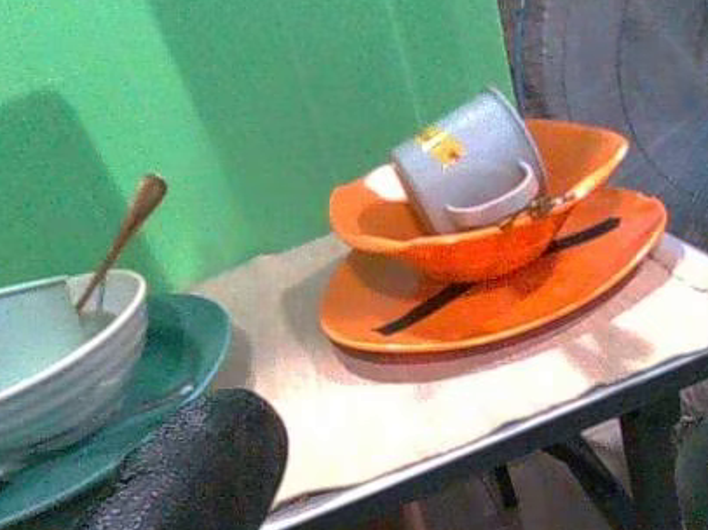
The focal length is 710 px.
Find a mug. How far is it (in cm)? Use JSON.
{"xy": [469, 171], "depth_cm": 43.5}
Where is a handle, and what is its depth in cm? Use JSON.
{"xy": [508, 204], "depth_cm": 41.8}
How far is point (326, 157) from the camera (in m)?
0.591
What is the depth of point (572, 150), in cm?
47.0
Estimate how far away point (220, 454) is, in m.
0.083
